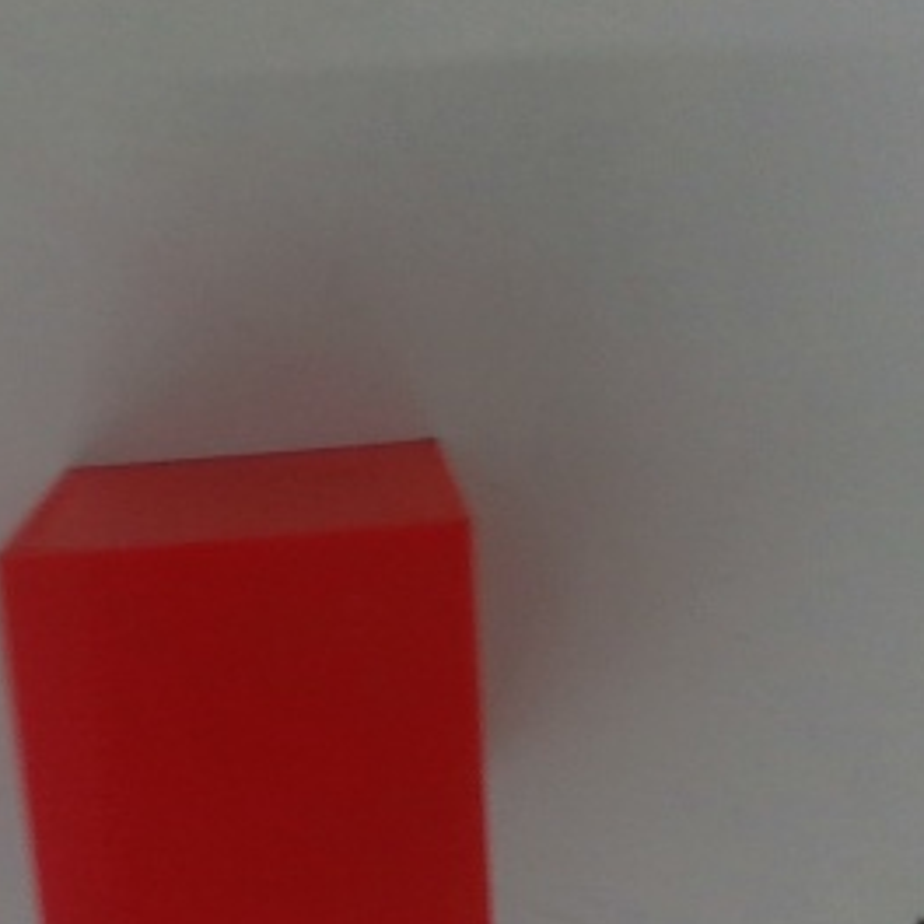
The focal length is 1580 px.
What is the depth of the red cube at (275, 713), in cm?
16.2
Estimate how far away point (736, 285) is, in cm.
20.4
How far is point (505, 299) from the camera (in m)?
0.203
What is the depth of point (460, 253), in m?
0.201
